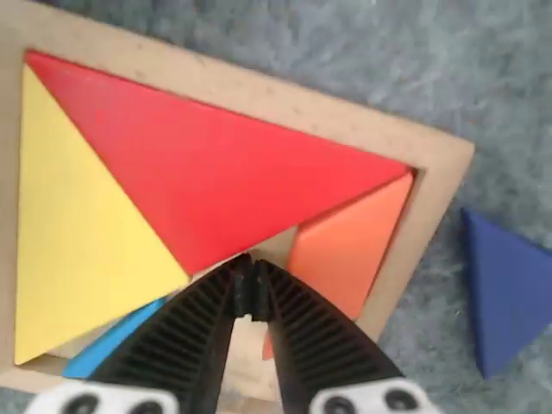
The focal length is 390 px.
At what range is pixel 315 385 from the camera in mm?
80

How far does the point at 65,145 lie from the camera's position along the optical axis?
112mm

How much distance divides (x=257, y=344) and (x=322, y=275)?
40 mm

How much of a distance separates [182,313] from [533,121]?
11.1 cm

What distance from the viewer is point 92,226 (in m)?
0.123

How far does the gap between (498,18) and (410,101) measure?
1.14 inches

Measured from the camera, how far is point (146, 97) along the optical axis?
0.106 meters

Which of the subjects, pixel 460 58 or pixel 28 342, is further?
pixel 28 342

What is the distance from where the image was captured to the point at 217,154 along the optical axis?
11.3cm

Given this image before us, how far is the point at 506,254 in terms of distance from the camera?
120 millimetres

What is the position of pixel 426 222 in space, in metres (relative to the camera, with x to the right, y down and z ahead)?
(0.047, 0.006, 0.120)

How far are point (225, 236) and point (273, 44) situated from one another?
0.194 feet

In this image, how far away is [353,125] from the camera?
0.354 feet

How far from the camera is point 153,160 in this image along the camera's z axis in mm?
114

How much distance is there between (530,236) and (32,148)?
15.5 centimetres

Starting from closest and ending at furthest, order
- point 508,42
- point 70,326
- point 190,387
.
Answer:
point 190,387 < point 508,42 < point 70,326

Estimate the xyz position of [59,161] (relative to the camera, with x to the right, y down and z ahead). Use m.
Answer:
(-0.062, -0.012, 0.115)

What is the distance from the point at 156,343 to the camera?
0.292 feet

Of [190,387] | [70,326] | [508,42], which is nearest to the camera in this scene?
[190,387]

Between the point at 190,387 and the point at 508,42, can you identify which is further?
the point at 508,42

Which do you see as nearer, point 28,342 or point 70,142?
point 70,142

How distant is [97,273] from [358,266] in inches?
3.39

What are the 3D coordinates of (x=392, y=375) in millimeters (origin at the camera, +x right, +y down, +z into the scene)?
(25, 36, 81)
